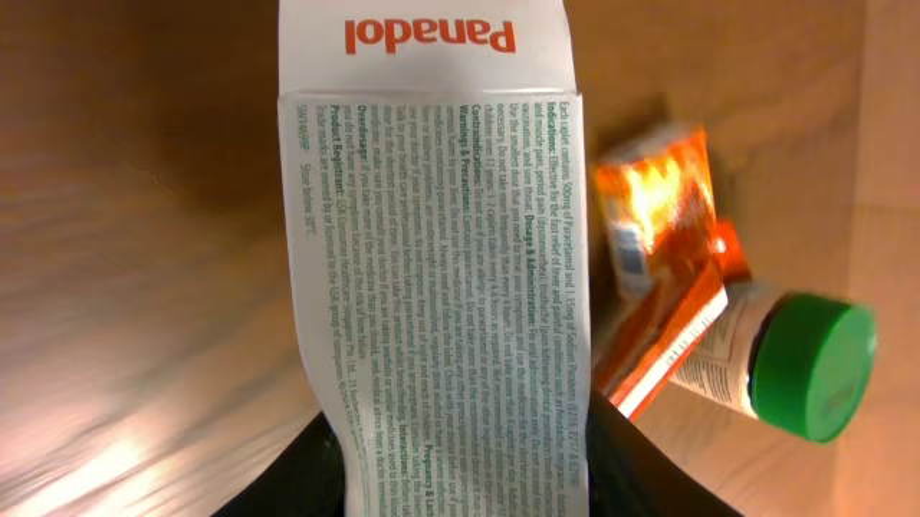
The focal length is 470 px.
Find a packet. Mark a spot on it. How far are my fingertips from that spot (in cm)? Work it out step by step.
Where the fingertips would meet: pixel (454, 427), depth ≈ 9.5 cm
Packet: pixel (429, 101), depth ≈ 7.2 cm
Ahead = object depth - fingertip depth = 7.2 - 9.5 = -2.3 cm
Right of the fingertips ≈ -0.4 cm
Down from the fingertips ≈ -5.9 cm
Straight-line distance = √(ahead² + right² + down²) = √((-2.3)² + (-0.4)² + (-5.9)²) = 6.3 cm
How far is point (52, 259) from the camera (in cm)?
12.7
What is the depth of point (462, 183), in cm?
7.4
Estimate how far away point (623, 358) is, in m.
0.23
